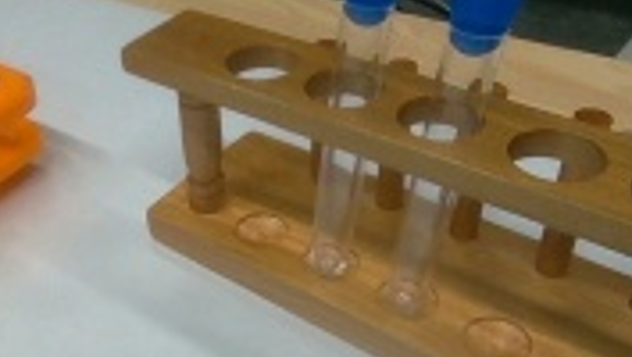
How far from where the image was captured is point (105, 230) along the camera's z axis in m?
0.311

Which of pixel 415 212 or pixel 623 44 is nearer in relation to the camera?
pixel 415 212

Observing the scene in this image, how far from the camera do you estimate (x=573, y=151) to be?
21.5 centimetres

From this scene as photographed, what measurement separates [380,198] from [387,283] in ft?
0.153

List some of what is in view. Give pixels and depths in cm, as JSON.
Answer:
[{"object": "wooden rack", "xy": [555, 198], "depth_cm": 19.4}]

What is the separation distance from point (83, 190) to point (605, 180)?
0.214m

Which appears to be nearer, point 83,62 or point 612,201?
point 612,201

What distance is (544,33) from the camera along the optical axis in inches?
69.73

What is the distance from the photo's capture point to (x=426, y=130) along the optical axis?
0.719ft

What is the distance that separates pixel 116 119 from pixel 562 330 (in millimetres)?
225

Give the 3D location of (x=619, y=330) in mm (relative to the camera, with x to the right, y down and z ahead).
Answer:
(90, 47, 255)

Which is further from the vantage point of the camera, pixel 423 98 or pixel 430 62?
pixel 430 62

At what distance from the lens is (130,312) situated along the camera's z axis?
274mm

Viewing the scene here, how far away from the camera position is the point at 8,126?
0.306 meters

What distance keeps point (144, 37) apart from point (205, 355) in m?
0.109

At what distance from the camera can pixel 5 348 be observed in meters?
0.258

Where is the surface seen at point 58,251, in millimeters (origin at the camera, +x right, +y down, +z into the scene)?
(-103, 29, 300)

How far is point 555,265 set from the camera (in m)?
0.269
